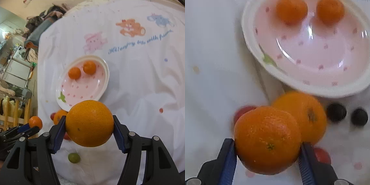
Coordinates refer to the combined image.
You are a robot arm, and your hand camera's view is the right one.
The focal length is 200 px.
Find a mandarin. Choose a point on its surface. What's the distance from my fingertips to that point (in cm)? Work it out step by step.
Where the fingertips would meet: pixel (266, 147), depth: about 13.1 cm
Mandarin: pixel (267, 140), depth: about 10.7 cm
Forward = object depth - fingertip depth = 10.7 - 13.1 = -2.4 cm
Right of the fingertips: about 0.0 cm
Down from the fingertips: about -1.0 cm
Distance = sqrt(forward^2 + right^2 + down^2) = sqrt((-2.4)^2 + 0.0^2 + (-1.0)^2) = 2.6 cm
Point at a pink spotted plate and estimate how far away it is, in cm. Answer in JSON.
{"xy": [330, 79], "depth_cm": 24.7}
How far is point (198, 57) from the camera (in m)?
0.219
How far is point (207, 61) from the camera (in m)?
0.222
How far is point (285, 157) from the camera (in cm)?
11.0
